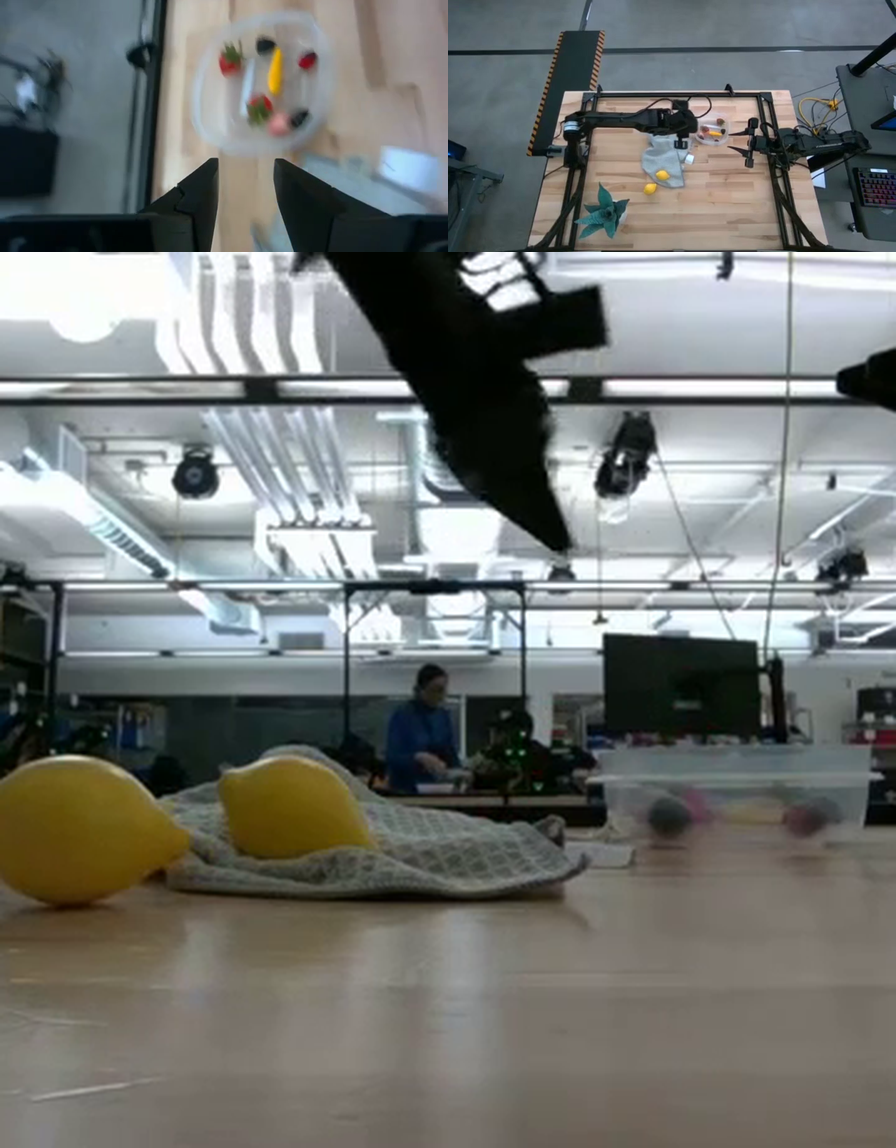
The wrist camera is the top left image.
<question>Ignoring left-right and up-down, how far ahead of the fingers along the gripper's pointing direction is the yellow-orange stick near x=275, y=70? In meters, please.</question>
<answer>Looks like 0.20 meters.</answer>
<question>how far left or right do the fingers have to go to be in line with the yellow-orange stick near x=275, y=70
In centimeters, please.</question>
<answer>It's 5 centimeters to the right.</answer>
